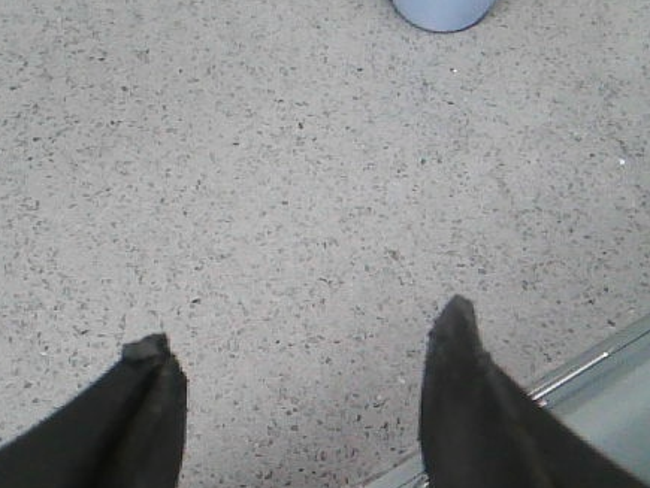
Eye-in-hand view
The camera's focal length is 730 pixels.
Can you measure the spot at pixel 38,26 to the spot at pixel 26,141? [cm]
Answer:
Around 7 cm.
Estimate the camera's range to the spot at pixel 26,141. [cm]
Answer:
Around 35 cm.
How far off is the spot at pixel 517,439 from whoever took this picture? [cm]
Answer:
Around 9 cm.
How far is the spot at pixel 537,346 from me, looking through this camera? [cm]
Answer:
Around 31 cm.
